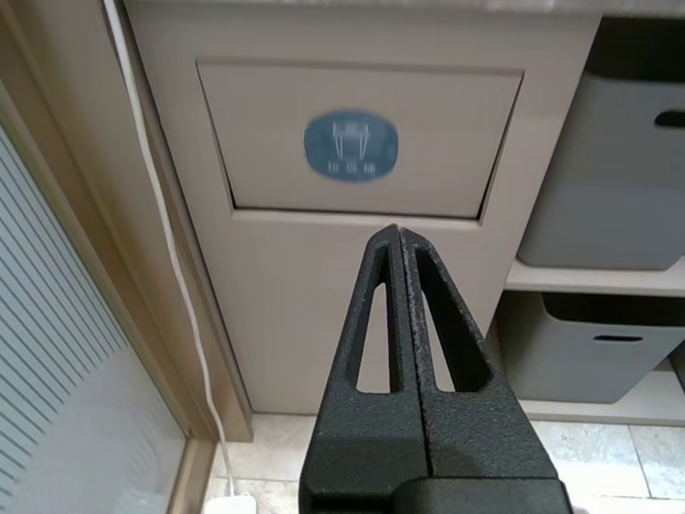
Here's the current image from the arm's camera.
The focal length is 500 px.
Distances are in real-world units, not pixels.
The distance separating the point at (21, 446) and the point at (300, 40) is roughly 18.5 in.
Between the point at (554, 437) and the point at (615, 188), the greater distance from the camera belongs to the point at (554, 437).
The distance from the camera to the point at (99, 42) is 16.4 in.
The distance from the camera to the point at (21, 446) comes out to 19.1 in.
